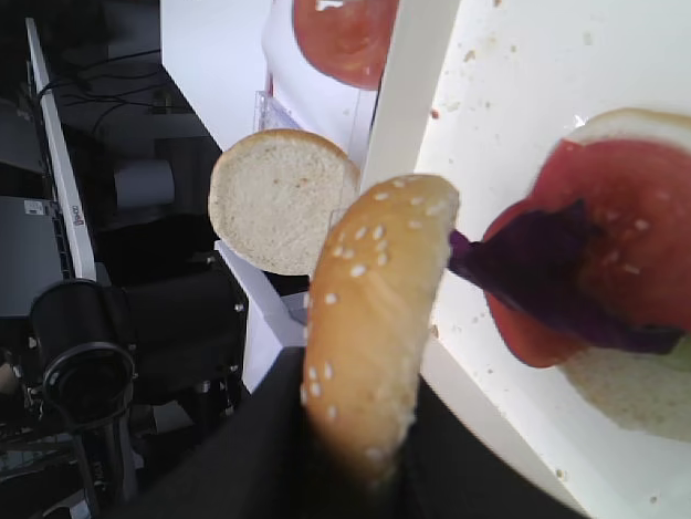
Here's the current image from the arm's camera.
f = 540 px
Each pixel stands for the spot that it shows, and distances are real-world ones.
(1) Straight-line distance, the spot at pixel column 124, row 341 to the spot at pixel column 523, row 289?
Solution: 34.2 cm
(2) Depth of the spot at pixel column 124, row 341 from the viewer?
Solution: 41.4 cm
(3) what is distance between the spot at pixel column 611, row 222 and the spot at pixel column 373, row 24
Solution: 14.3 cm
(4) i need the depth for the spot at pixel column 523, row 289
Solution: 15.7 cm
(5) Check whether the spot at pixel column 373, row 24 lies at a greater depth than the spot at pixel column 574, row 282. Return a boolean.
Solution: true
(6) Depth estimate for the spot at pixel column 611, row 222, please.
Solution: 14.3 cm
